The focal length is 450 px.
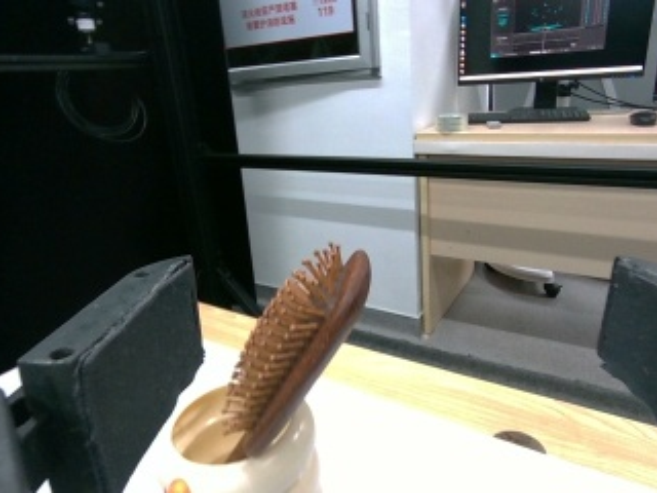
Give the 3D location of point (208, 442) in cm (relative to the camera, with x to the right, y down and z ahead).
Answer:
(-7.6, 12.4, 28.7)

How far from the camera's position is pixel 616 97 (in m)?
1.641

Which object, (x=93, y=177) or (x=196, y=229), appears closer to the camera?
(x=93, y=177)

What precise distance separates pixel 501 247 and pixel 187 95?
1116 millimetres

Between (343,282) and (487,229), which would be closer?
(343,282)

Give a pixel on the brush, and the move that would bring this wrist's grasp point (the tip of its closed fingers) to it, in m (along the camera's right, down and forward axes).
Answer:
(302,339), offset (-0.029, 0.040, 0.110)

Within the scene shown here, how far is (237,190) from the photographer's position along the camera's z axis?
5.031 feet

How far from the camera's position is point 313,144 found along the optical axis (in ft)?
5.162

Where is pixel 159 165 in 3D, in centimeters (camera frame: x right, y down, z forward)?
(-58.5, -28.2, 159.0)

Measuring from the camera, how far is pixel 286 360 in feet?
0.741

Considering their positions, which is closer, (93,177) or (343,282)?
(343,282)

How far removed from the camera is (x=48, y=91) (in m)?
1.297

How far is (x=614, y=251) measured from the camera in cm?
120.5

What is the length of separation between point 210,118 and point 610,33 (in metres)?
1.287

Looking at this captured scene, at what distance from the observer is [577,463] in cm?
35.9

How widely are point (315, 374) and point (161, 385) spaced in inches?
5.77

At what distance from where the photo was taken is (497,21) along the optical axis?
58.30 inches

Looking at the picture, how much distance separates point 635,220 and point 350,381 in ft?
3.496
